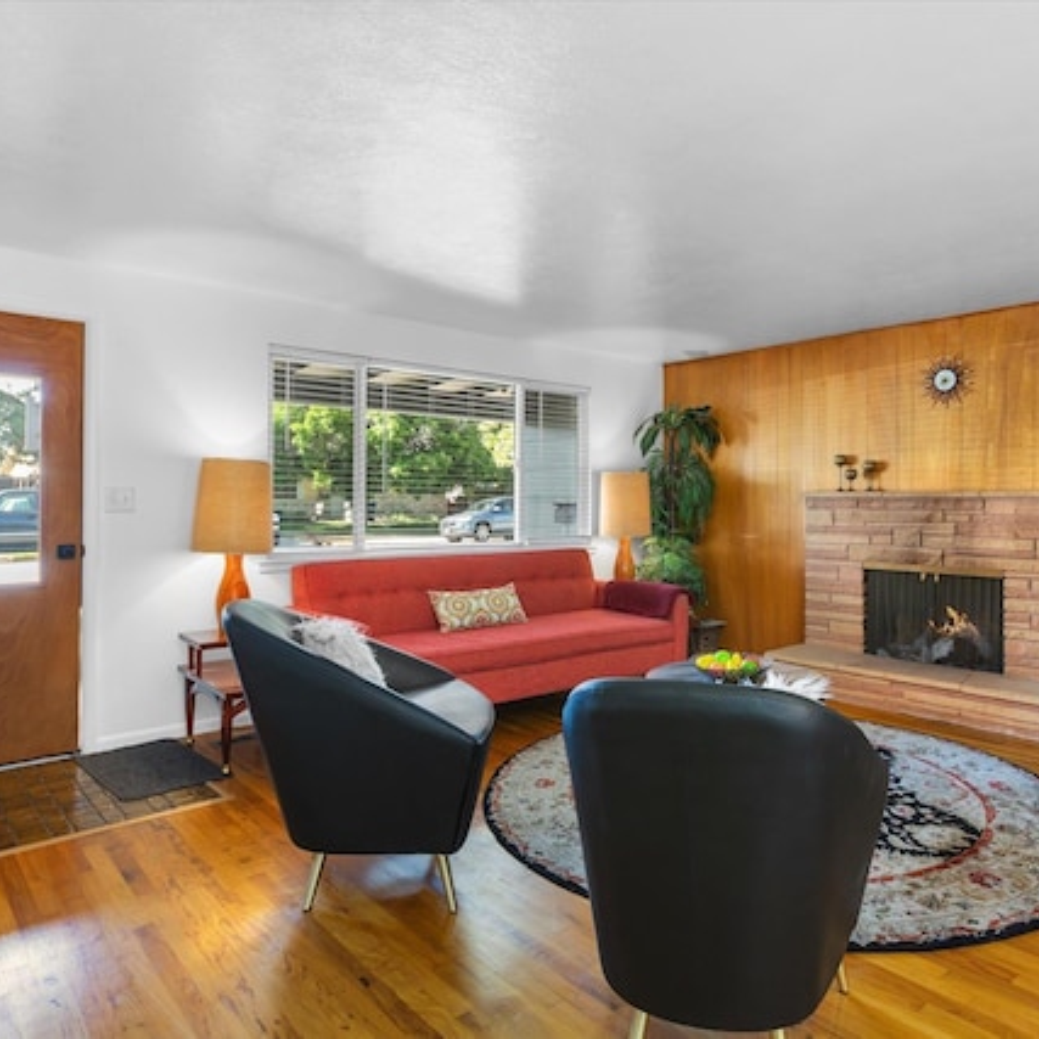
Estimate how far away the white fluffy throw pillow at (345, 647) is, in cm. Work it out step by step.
Edge pixels: (293, 630), (385, 677)
True span ~ 35.2 cm
Span in the image = sqrt((385 - 293)**2 + (677 - 630)**2) = 103 px
Focal length ~ 790 px
Distance = focal length * true span / span in the image = 790 * 35.2 / 103 = 270.0 cm
